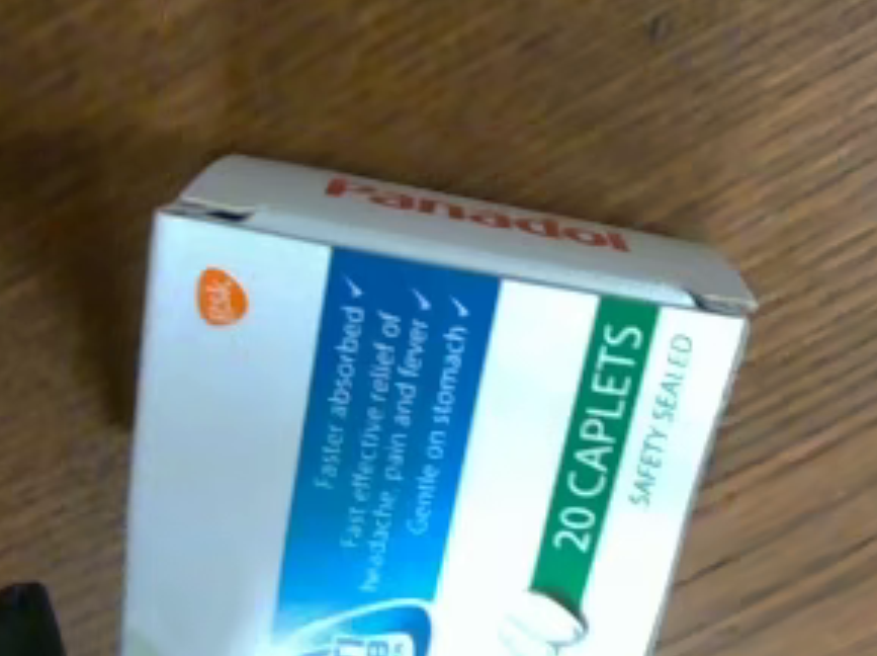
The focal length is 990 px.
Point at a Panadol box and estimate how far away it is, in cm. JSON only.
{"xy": [441, 359], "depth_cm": 8.5}
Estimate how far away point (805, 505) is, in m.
0.121
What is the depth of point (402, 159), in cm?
10.4
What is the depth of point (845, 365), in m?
0.115
